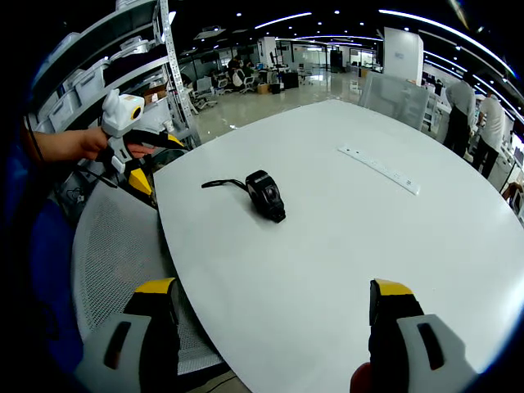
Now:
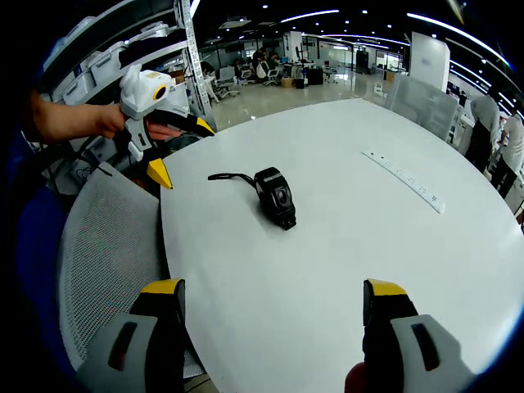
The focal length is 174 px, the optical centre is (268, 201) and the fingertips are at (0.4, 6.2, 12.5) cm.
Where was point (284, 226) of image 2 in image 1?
[276, 219]
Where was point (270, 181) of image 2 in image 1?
[260, 181]
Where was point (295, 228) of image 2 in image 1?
[285, 220]
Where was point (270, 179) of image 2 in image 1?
[260, 180]
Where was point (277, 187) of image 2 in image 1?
[267, 186]
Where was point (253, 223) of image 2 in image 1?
[248, 220]
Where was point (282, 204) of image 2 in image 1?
[272, 200]
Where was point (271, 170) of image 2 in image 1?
[260, 173]
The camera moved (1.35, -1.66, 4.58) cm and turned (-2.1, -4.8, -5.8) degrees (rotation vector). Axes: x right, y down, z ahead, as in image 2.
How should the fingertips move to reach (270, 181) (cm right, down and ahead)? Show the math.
Same point in image 1: (260, 181)
Lens distortion: small
With the camera's turn undone = (260, 181) rotated by (2.1, 4.8, 5.8) degrees = (277, 175)
Parallax in x = 277 − 270 = 7 px, too small to triangulate
Estimated depth ≈ 28.7 cm
Right of the camera = (x − centre x) × depth ÷ focal length = (270 − 268) × 28.7 ÷ 174 = 0.3 cm
Down from the camera = (y − centre y) × depth ÷ focal length = (181 − 201) × 28.7 ÷ 174 = -3.3 cm
Offset = (right, down, depth) − fingertips = (0.3, -3.3, 28.7) − (0.4, 6.2, 12.5) = (-0.1, -9.5, 16.2) cm
Would closing now pinch that exact spot? no
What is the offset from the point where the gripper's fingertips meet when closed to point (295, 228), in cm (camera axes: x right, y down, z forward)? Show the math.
Same point in image 1: (285, 220)
Lens distortion: small
With the camera's turn undone = (285, 220) rotated by (2.1, 4.8, 5.8) degrees = (298, 216)
Parallax in y = 216 − 228 = -12 px
Pixels from centre = 216 − 201 = 15 px
Depth = (focal length × move down − pixels from centre × move ahead) ÷ parallax = (174 × (-1.66) − 15 × 4.58) ÷ (-12) = (-288.84 − 68.7) ÷ (-12) = -357.54 ÷ (-12) = 29.8 cm
Right of the camera = (x − centre x) × depth ÷ focal length = (295 − 268) × 29.8 ÷ 174 = 4.6 cm
Down from the camera = (y − centre y) × depth ÷ focal length = (228 − 201) × 29.8 ÷ 174 = 4.6 cm
Offset = (right, down, depth) − fingertips = (4.6, 4.6, 29.8) − (0.4, 6.2, 12.5) = (4.2, -1.6, 17.3) cm
Would closing now pinch that exact spot? no
